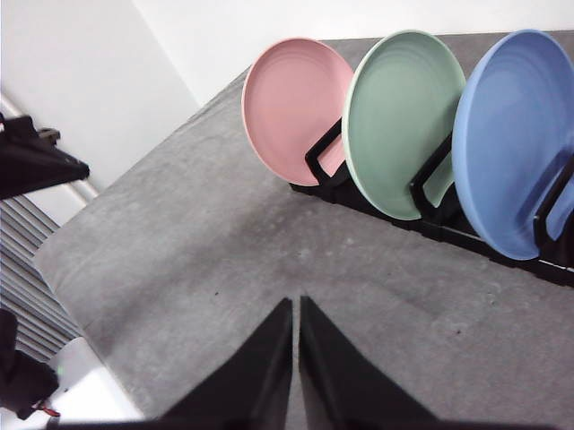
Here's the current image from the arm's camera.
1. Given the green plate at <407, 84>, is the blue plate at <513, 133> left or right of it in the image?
Right
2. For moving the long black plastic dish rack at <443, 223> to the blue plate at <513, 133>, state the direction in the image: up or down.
Up
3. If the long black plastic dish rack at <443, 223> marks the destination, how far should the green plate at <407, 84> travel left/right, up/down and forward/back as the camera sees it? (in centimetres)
Right by 3.8 cm, down by 15.4 cm, back by 0.6 cm
